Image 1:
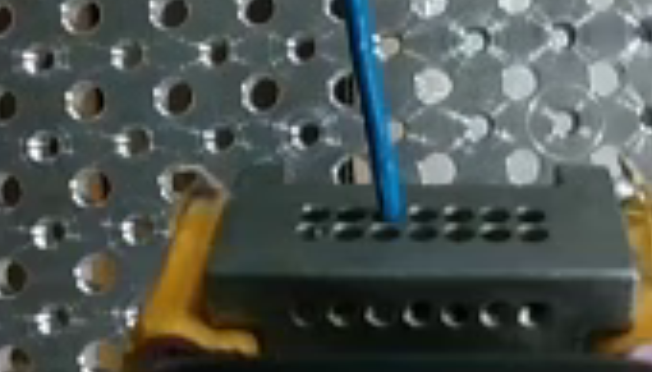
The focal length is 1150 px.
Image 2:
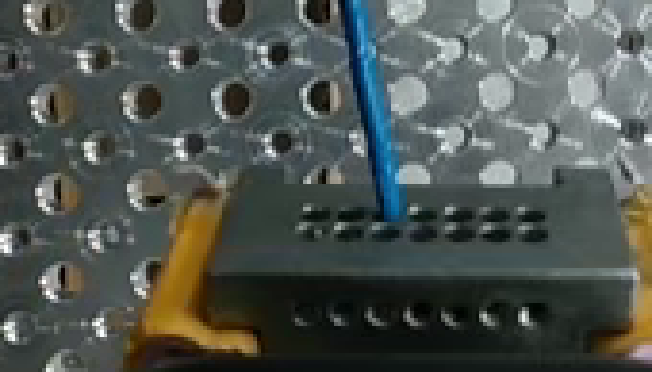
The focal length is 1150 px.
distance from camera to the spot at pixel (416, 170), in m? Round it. 0.26 m
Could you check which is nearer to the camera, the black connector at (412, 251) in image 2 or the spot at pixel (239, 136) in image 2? the black connector at (412, 251) in image 2
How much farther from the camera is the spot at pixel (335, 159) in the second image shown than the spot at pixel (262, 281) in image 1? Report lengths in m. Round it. 0.15 m
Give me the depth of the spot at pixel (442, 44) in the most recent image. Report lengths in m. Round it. 0.26 m
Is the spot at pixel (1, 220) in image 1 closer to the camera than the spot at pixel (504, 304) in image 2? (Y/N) N
